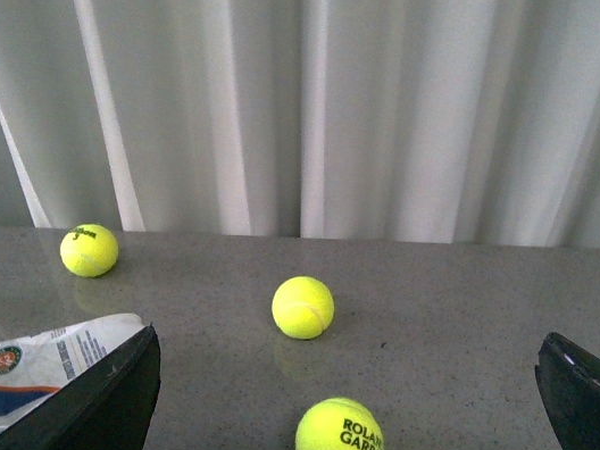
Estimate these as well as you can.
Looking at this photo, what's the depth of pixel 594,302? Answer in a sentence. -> Relative to the camera, pixel 594,302 sits at a depth of 56.6 centimeters.
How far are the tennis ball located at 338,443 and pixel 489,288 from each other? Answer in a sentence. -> The vector from the tennis ball located at 338,443 to pixel 489,288 has a length of 36.0 centimeters.
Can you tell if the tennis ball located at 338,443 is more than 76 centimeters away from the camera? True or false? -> false
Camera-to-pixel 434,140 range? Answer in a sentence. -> In this image, the depth of pixel 434,140 is roughly 61.9 centimeters.
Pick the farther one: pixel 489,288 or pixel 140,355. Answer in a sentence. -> Of pixel 489,288 and pixel 140,355, the one sitting further away is pixel 489,288.
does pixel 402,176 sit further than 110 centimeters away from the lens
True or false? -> false
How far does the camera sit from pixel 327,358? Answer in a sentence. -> The estimated depth of pixel 327,358 from the camera is 47.3 centimeters.
